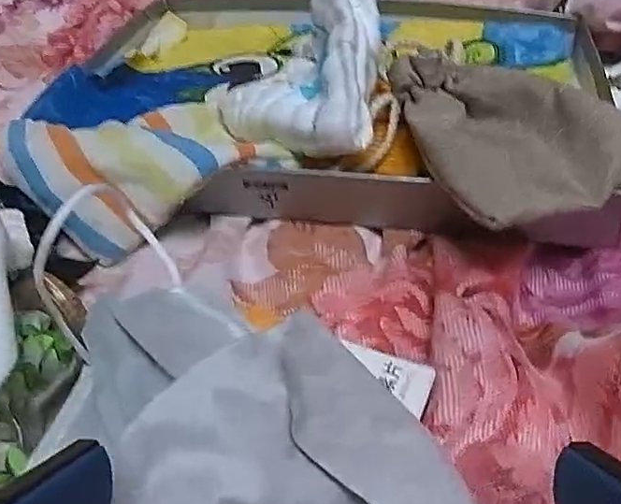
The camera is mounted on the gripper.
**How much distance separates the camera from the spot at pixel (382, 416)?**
Close to 207mm.

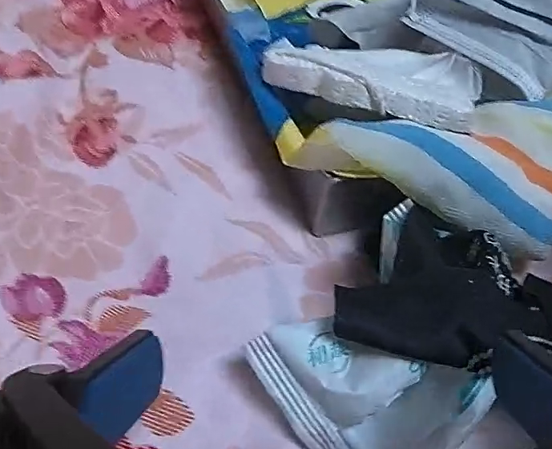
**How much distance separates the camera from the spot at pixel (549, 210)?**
Close to 232mm.

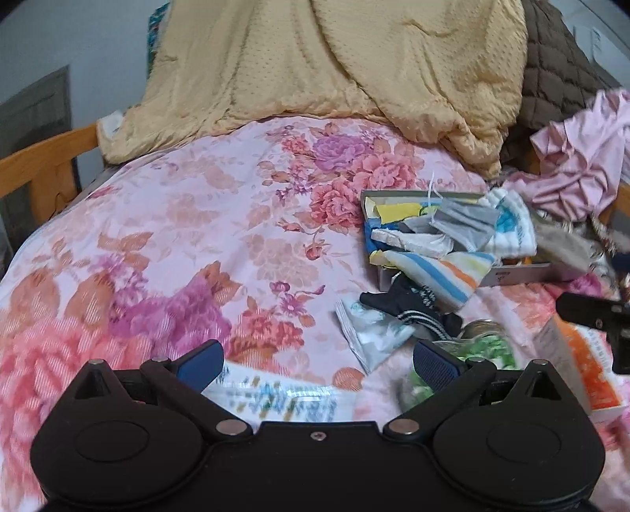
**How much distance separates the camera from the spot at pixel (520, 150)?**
Close to 637mm.

